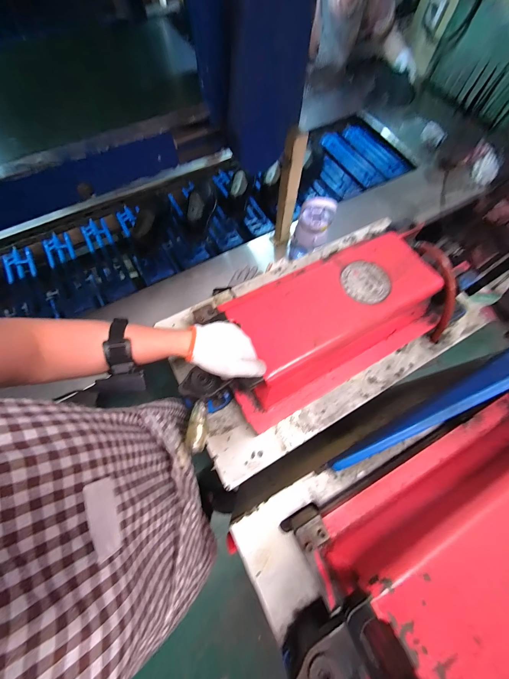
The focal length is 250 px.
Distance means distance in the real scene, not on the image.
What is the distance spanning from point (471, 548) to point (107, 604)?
44.7 cm

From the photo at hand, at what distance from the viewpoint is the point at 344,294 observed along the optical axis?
48.3cm

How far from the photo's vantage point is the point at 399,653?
35.9 centimetres

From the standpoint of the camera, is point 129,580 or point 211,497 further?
point 211,497

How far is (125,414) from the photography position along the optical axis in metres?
0.336

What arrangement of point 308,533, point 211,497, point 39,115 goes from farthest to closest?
point 211,497 > point 39,115 > point 308,533

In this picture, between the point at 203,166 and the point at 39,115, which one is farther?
the point at 203,166

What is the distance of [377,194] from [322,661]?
1.293 meters

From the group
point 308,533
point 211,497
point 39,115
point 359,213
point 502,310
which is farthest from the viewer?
point 502,310

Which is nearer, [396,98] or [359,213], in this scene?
[359,213]

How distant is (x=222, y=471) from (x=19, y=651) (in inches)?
14.00

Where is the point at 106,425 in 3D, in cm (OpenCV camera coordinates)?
(-16.8, 9.7, 28.2)

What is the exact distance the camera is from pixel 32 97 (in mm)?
608

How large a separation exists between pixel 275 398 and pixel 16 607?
37.7 centimetres

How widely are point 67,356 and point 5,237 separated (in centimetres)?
93.0

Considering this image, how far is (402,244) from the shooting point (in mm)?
526

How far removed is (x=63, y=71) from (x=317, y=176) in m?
0.861

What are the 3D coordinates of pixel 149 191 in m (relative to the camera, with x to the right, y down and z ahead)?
(-0.434, -0.608, 1.020)

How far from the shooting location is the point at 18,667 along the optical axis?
0.466 feet

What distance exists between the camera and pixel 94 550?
0.198 m

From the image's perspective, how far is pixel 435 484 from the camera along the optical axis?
0.421 m

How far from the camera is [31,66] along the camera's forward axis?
1.885ft

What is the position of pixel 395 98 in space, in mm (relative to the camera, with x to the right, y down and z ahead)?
(692, -1185, 1218)
